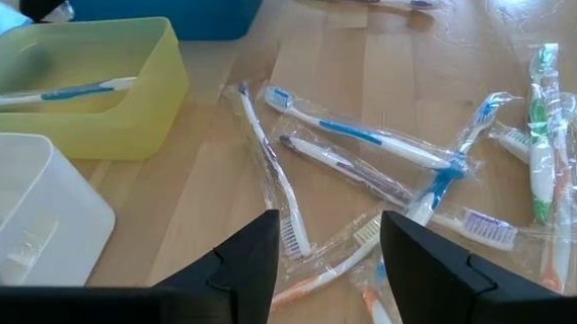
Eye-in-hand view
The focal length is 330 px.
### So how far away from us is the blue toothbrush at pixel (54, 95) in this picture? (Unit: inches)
~12 in

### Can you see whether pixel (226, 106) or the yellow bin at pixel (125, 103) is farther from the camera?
Pixel (226, 106)

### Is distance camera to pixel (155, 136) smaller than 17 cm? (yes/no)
No

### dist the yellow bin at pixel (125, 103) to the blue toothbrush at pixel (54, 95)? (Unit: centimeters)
~11 cm

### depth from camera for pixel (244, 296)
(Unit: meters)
~0.06 m

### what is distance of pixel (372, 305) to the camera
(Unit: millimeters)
~191 mm

